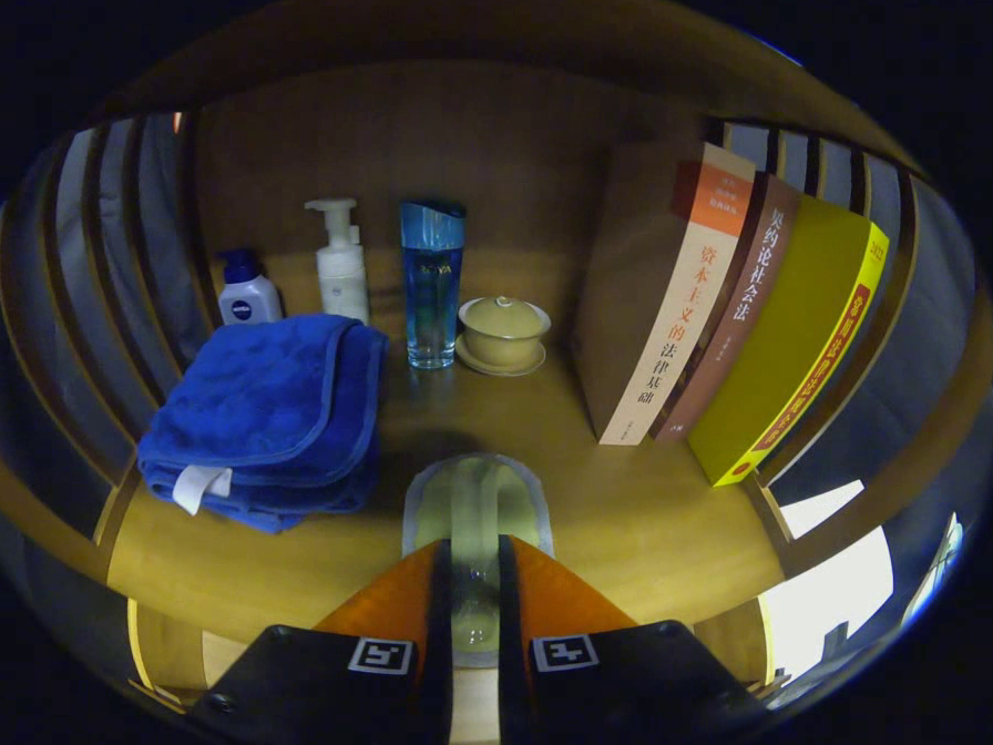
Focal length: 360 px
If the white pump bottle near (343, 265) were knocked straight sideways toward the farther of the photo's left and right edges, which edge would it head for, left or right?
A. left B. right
B
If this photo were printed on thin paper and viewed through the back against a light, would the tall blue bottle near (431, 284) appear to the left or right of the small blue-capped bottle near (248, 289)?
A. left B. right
A
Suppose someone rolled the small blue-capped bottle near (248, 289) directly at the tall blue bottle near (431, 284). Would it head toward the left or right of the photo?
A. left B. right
B
